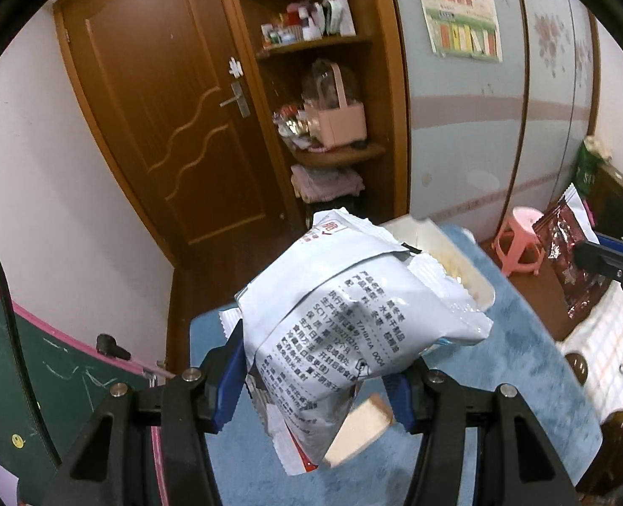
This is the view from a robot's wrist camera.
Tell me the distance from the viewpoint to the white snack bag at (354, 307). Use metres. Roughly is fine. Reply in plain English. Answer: Along the camera's viewing axis, the white snack bag at (354, 307) is 0.07 metres out.
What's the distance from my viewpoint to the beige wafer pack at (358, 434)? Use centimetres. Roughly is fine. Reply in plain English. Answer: In camera coordinates, the beige wafer pack at (358, 434) has a depth of 30 centimetres.
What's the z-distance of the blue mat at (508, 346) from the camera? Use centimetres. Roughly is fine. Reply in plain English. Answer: Looking through the camera, the blue mat at (508, 346) is about 34 centimetres away.
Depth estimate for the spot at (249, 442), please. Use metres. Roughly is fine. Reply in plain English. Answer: From where the picture was taken, the spot at (249, 442) is about 0.33 metres away.
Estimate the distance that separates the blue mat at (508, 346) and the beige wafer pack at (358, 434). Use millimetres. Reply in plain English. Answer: The 3D distance between the blue mat at (508, 346) and the beige wafer pack at (358, 434) comes to 302 millimetres.
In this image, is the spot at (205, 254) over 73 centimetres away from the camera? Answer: yes
